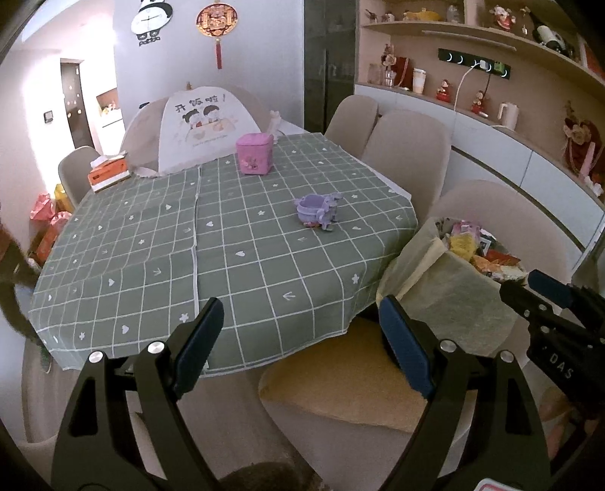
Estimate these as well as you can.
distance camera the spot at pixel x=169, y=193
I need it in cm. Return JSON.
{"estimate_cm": 50}

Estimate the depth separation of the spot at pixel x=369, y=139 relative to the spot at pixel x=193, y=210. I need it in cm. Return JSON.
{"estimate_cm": 61}

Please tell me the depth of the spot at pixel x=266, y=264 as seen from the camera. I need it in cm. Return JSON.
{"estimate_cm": 34}

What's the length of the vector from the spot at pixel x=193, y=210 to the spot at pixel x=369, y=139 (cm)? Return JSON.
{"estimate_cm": 95}

